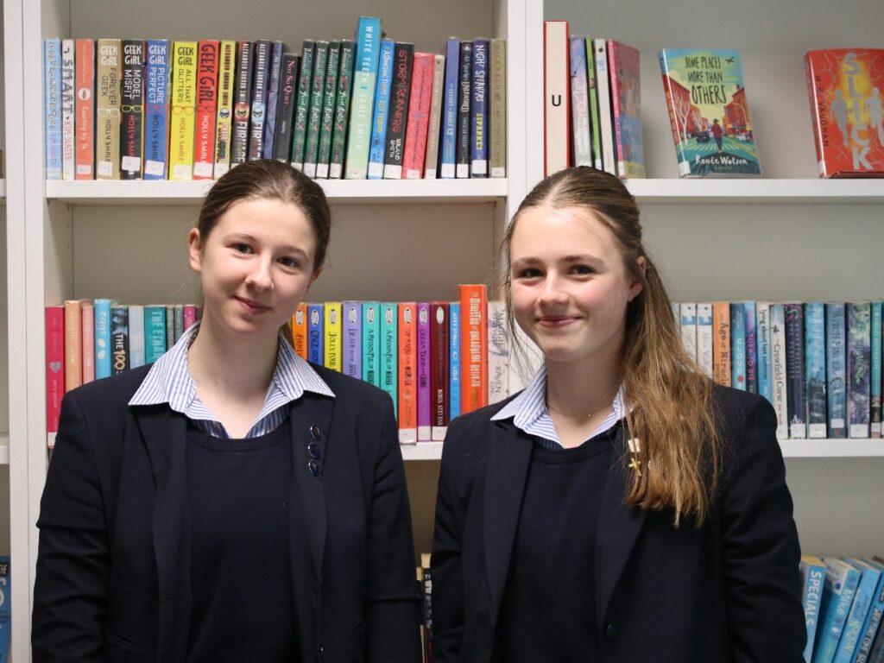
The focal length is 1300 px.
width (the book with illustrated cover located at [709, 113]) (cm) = 11.7
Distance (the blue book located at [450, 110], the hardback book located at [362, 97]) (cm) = 12.7
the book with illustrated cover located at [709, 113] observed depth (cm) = 190.7
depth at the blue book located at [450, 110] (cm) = 184.9
